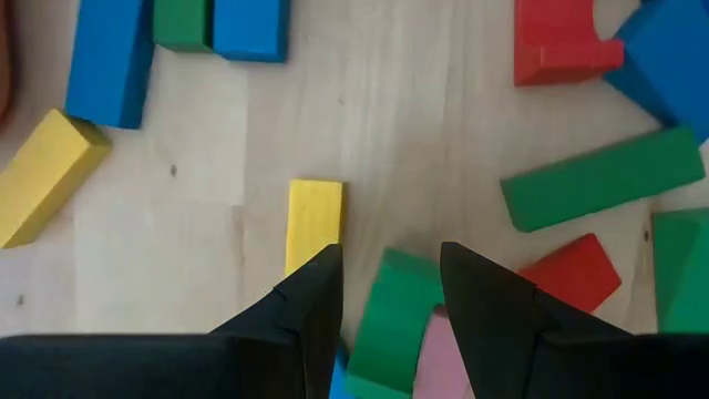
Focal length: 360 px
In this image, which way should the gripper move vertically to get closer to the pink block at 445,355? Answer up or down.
Down

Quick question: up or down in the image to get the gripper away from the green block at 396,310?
Up

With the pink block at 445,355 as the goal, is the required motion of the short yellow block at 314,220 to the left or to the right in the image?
Right

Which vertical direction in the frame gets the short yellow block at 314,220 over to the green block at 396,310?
Down

